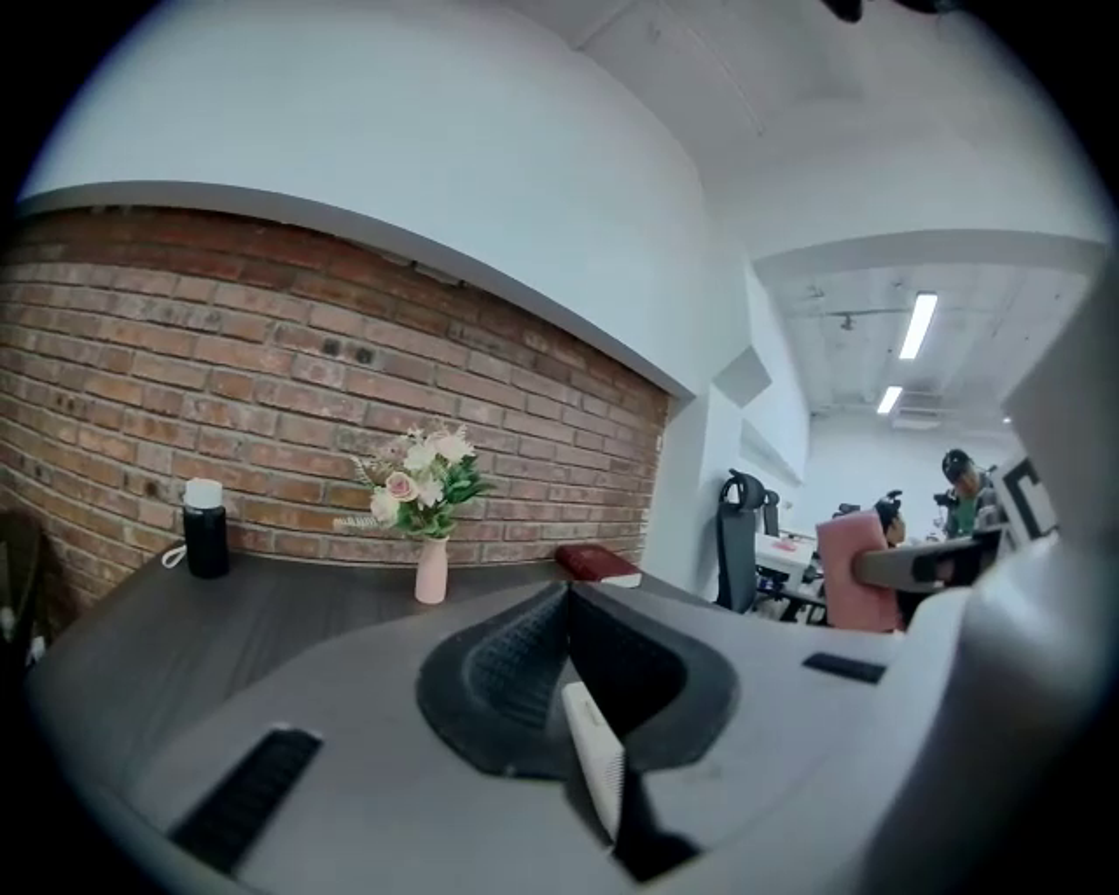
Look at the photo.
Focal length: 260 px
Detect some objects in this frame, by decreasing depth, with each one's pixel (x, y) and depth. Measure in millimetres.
- black office chair: [771, 499], 2245 mm
- white desk: [791, 558], 1102 mm
- black office chair: [742, 495], 886 mm
- dark red book: [584, 561], 682 mm
- pink vase: [432, 563], 427 mm
- flower bouquet: [417, 481], 339 mm

